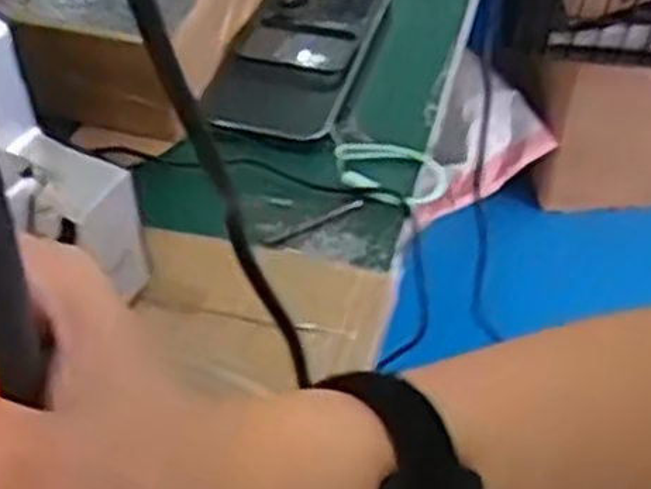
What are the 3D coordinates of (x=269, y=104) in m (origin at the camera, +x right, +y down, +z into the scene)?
(-0.034, -0.083, 0.610)

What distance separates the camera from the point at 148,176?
572 mm

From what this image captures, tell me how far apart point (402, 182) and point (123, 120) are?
0.552 feet

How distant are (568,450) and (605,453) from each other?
0.039ft

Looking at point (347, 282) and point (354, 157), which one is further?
point (354, 157)

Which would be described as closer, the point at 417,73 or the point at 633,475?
the point at 633,475

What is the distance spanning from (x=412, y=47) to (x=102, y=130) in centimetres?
20.9

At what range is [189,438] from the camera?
0.26 m

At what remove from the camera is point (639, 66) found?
1353 mm

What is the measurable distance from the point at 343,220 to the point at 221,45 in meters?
0.15

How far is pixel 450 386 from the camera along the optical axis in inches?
13.80

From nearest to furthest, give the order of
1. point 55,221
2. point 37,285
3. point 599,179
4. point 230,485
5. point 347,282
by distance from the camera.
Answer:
point 37,285, point 230,485, point 55,221, point 347,282, point 599,179

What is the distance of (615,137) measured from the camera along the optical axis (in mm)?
1452

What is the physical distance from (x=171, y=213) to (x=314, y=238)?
8.7 cm

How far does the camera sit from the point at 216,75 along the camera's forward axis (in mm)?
621

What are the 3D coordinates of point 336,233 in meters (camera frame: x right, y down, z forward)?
(0.005, -0.006, 0.544)

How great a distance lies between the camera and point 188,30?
0.60m

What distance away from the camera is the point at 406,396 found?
1.037ft

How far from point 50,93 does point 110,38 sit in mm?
66

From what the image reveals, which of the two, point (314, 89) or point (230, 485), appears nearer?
point (230, 485)

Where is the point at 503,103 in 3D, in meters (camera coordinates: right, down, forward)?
(0.244, -0.194, 1.435)

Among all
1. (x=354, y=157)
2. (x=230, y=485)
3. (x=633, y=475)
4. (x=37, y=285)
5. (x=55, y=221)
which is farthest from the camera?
(x=354, y=157)

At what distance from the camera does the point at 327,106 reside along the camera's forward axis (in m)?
0.60
